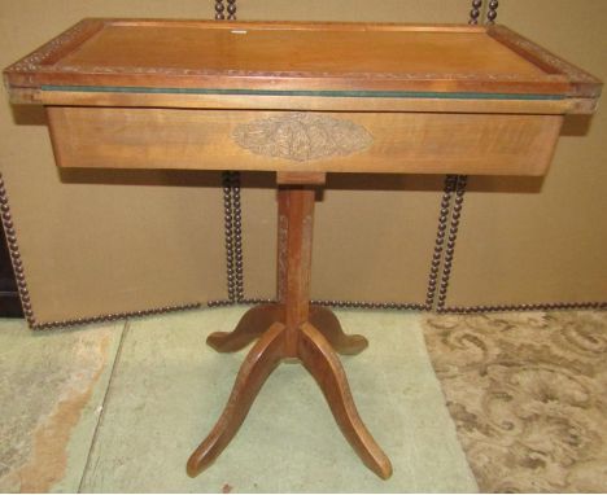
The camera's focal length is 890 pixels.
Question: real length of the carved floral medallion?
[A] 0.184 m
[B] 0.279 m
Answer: A

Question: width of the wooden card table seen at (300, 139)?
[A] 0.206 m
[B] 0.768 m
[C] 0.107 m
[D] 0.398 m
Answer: B

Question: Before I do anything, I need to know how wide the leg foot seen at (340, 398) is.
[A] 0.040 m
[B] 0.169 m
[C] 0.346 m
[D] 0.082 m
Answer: A

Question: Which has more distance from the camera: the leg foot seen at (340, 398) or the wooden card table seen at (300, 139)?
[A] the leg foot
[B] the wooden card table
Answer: A

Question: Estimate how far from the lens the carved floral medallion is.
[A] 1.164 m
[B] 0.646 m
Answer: A

